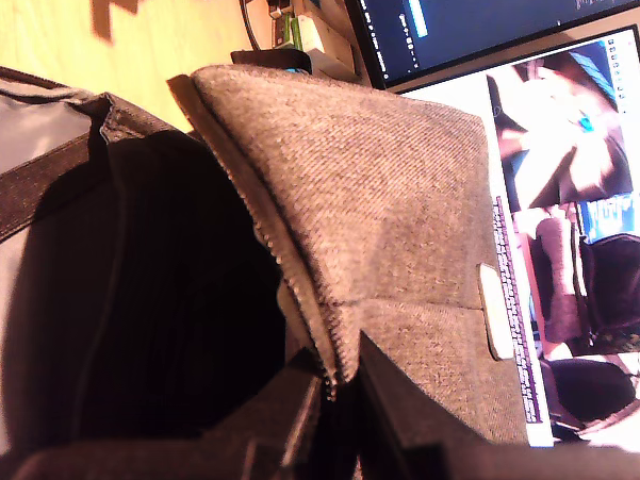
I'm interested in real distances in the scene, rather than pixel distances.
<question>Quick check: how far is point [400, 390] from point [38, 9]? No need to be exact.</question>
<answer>42 cm</answer>
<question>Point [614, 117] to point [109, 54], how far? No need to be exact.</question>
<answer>52 cm</answer>
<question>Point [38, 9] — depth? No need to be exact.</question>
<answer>38 cm</answer>
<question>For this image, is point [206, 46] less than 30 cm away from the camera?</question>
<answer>nope</answer>
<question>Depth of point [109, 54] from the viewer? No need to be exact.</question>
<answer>43 cm</answer>
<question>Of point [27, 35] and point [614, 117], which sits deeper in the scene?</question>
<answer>point [614, 117]</answer>
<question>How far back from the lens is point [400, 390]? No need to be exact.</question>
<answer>9 cm</answer>
